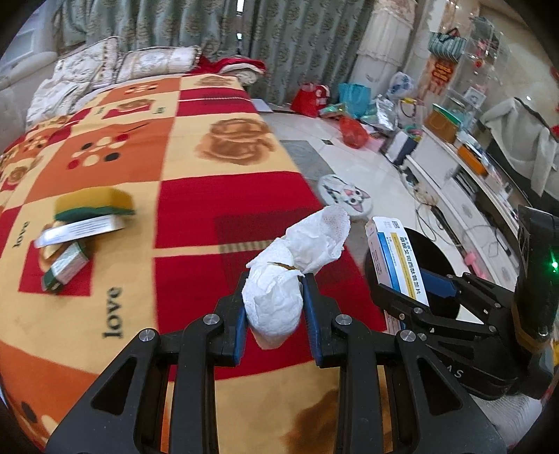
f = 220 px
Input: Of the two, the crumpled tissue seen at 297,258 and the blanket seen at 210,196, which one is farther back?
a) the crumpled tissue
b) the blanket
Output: b) the blanket
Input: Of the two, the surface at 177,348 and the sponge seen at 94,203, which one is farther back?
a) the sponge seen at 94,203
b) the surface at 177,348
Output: a) the sponge seen at 94,203
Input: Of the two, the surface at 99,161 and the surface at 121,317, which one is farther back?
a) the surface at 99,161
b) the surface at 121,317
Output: a) the surface at 99,161
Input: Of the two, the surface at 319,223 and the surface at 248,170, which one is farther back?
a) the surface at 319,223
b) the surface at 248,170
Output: b) the surface at 248,170
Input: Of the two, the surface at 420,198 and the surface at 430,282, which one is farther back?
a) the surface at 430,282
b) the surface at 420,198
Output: b) the surface at 420,198
